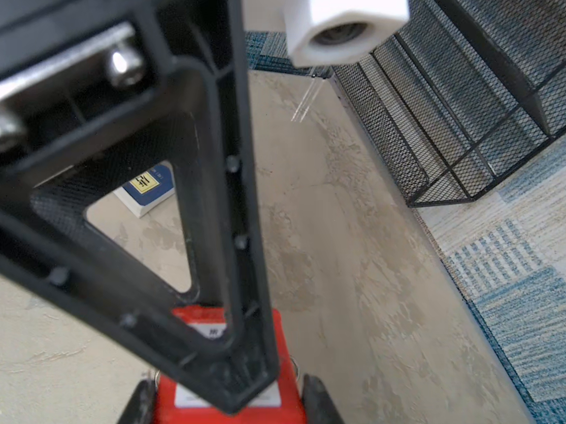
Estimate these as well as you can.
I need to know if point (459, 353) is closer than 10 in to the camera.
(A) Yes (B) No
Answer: B
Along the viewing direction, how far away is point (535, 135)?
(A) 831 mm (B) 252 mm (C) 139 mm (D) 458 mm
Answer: D
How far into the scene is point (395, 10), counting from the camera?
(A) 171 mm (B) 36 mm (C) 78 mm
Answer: C
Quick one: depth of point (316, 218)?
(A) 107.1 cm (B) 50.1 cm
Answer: B
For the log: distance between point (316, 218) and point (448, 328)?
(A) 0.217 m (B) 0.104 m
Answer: A
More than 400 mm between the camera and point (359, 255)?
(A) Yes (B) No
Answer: A
